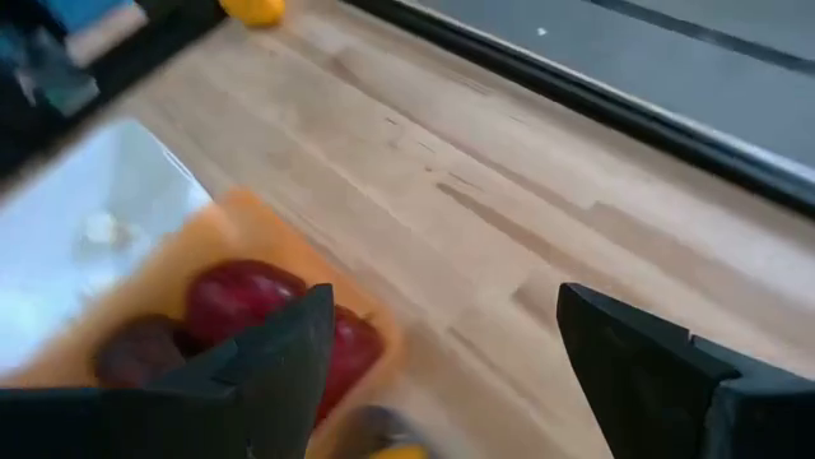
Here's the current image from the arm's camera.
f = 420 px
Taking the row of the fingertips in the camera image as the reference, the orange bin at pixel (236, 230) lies above it.
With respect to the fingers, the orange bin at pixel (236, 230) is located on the left.
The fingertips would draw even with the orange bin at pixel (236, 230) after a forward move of 0.216 meters.
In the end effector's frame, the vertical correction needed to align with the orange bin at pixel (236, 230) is 0.061 meters down.
